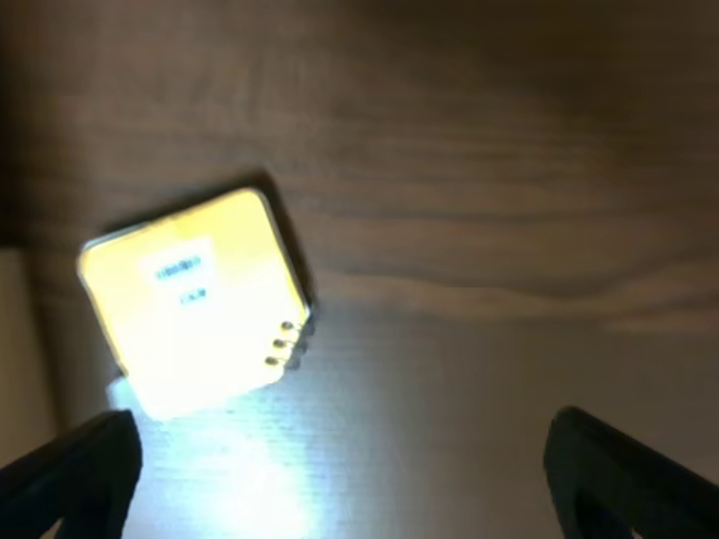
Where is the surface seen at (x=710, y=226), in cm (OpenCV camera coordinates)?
(16.4, -2.0, 23.2)

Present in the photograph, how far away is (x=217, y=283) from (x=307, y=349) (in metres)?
0.055

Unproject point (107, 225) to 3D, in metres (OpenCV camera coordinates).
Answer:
(-0.110, -0.019, 0.207)

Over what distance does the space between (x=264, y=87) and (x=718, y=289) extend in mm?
232

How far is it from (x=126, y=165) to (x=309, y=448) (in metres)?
0.155

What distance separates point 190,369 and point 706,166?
248 millimetres

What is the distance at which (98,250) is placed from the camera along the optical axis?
19.3 centimetres

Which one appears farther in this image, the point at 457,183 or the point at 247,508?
the point at 247,508

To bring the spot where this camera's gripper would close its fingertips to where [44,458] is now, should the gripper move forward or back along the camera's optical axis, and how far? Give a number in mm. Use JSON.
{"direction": "back", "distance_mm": 24}

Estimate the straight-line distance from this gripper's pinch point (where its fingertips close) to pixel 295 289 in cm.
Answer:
11.3

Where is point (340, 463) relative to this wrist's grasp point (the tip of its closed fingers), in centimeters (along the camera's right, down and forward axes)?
(-0.5, 6.1, 14.3)

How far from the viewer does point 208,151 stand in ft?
0.674

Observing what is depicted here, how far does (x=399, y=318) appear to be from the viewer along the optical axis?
22.7cm

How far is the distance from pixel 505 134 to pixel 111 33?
17.1 cm

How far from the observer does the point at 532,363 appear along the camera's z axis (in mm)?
237

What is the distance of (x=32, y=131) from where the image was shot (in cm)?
19.7

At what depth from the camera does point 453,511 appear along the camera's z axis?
0.816 ft

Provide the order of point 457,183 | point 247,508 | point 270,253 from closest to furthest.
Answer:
1. point 270,253
2. point 457,183
3. point 247,508

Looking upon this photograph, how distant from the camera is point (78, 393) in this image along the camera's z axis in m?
0.220

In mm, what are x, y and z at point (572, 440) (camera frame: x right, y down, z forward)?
(36, 29, 84)

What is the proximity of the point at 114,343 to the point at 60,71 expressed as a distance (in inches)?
4.53

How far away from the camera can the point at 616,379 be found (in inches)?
9.55

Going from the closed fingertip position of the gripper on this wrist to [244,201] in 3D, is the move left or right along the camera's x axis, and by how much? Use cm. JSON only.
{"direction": "left", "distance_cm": 4.2}

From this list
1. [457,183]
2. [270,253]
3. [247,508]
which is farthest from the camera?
[247,508]

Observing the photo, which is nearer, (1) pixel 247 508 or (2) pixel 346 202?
(2) pixel 346 202

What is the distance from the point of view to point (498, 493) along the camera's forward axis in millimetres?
249
